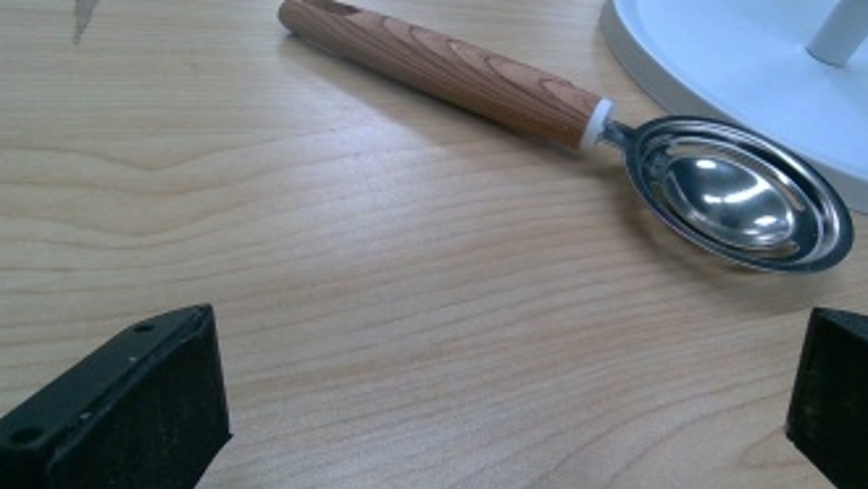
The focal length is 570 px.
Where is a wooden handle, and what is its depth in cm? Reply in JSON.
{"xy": [511, 93], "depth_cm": 18.3}
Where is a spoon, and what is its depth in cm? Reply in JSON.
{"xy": [740, 195], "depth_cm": 18.0}
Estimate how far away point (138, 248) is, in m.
0.138
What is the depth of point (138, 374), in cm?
6.7
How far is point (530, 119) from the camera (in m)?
0.184
